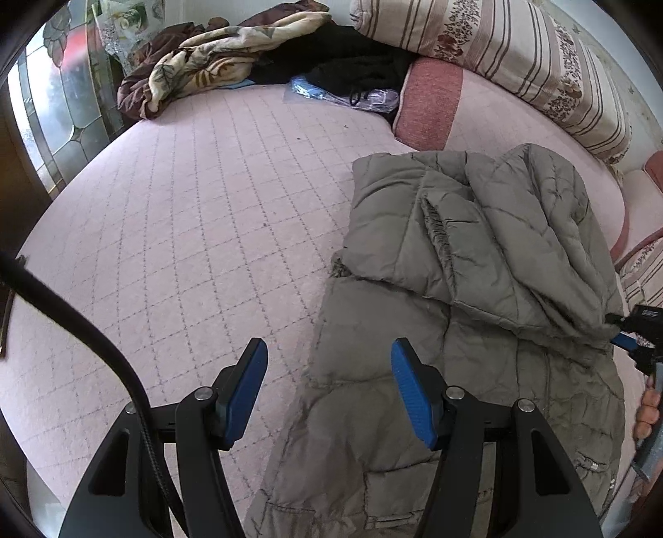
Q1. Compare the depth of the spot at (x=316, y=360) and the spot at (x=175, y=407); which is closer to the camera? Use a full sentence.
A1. Of the spot at (x=316, y=360) and the spot at (x=175, y=407), nearest the camera position is the spot at (x=175, y=407).

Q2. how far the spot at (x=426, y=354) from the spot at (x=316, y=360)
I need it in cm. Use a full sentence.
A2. The distance from the spot at (x=426, y=354) to the spot at (x=316, y=360) is 7.9 centimetres.

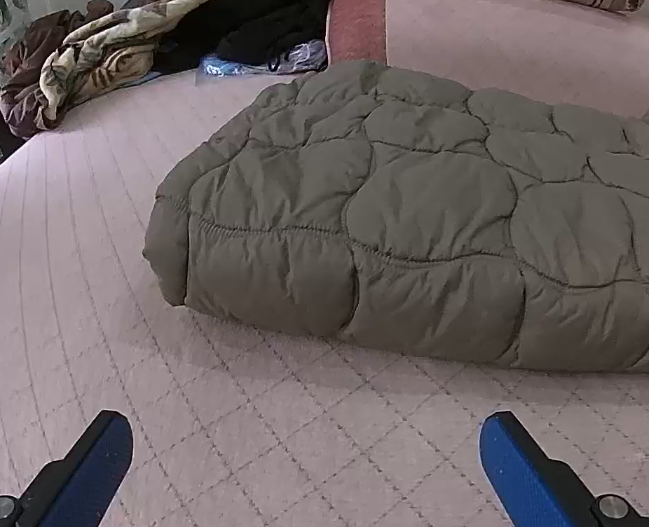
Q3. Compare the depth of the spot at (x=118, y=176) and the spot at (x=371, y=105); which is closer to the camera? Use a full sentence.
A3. Of the spot at (x=118, y=176) and the spot at (x=371, y=105), nearest the camera position is the spot at (x=371, y=105).

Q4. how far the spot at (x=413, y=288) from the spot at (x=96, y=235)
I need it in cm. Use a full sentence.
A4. The distance from the spot at (x=413, y=288) to the spot at (x=96, y=235) is 32.9 centimetres.

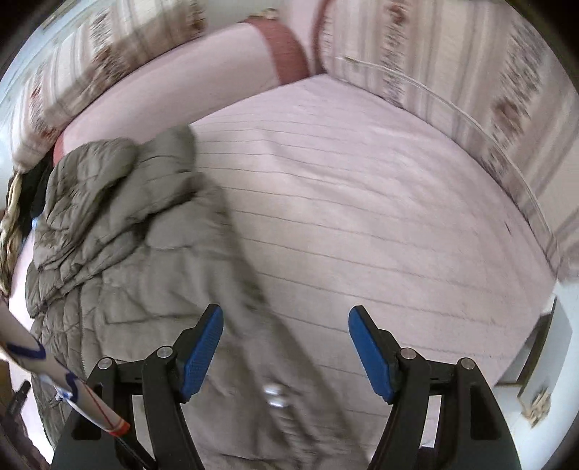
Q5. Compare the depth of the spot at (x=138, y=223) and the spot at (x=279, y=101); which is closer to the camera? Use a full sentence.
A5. Of the spot at (x=138, y=223) and the spot at (x=279, y=101), nearest the camera position is the spot at (x=138, y=223).

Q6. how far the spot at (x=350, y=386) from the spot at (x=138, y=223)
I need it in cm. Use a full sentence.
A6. The distance from the spot at (x=350, y=386) to the spot at (x=138, y=223) is 29.6 centimetres.

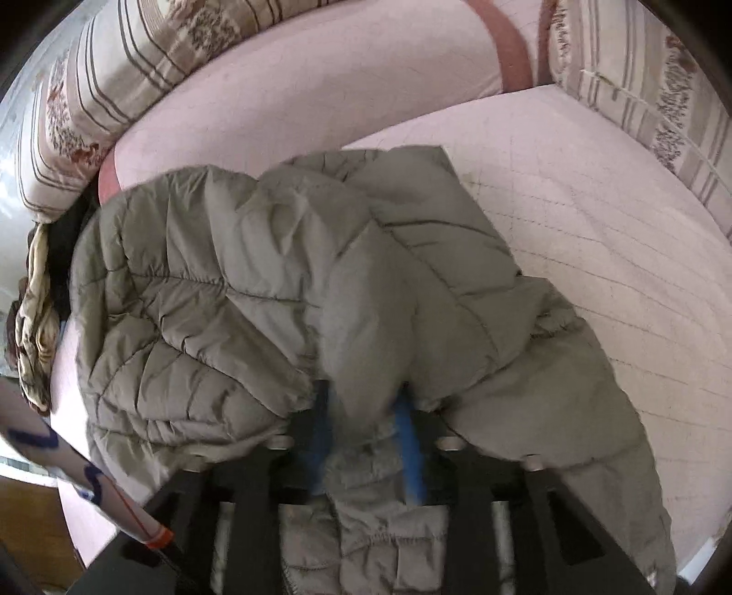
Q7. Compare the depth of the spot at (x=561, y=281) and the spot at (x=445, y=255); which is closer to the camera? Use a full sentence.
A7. Of the spot at (x=561, y=281) and the spot at (x=445, y=255), nearest the camera position is the spot at (x=445, y=255).

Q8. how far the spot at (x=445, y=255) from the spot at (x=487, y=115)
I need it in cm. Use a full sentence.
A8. The distance from the spot at (x=445, y=255) to the spot at (x=487, y=115) is 32.2 centimetres.

